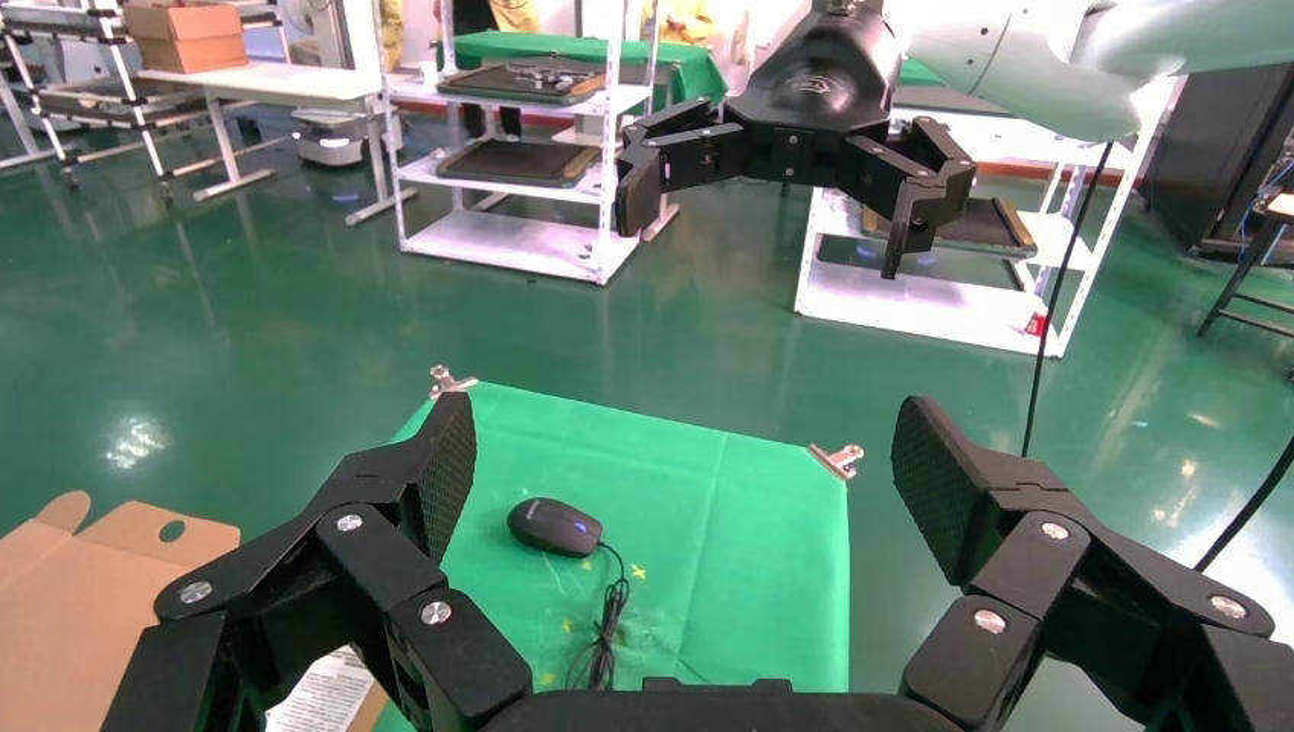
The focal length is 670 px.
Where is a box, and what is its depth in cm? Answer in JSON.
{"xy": [200, 37], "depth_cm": 285.4}
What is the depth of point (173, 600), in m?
0.089
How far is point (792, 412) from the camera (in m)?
2.047
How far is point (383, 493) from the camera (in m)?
0.115
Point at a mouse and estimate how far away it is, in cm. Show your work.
Pixel: (550, 525)
Opposite edges: (511, 512), (599, 542)
Size in the image = √((599 - 511)² + (542 - 512)²) = 93 px
Real size ≈ 10.1 cm
Distance from the camera = focal length × real size / size in the image = 670 × 10.1 / 93 = 72.8 cm
